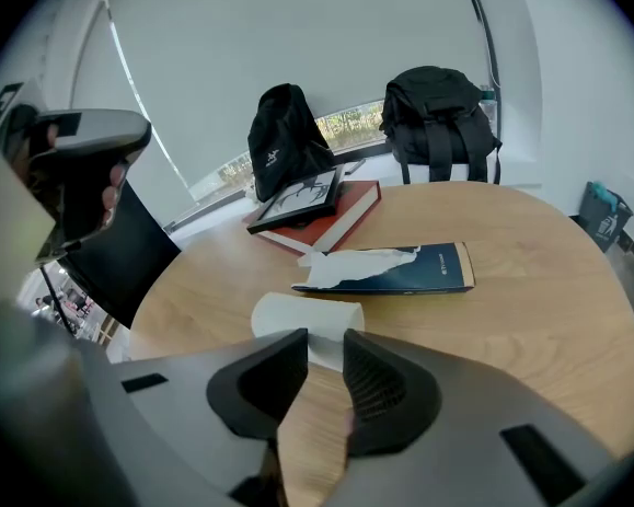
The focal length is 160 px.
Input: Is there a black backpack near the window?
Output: Yes, there is.
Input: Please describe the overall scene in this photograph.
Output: A light wooden table with a rounded edge stands near a window covered by pale blinds. On it are a dark blue book or box with torn white paper on top, a white roll-like object, and a red book with a dark-framed picture resting on it, while two black bags sit behind it by the window. The grey and black jaws of a gripper occupy the foreground, and part of another device with a hand on it is visible at the left.
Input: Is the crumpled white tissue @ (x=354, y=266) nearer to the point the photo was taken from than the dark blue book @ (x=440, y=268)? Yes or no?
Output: No
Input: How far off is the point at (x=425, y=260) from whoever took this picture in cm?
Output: 12.2 cm
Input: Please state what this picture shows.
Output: The picture shows a gripper in front of a wooden table holding books, white paper and a framed picture, with black bags near a window behind it.
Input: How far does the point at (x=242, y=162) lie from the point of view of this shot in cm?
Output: 78.6 cm
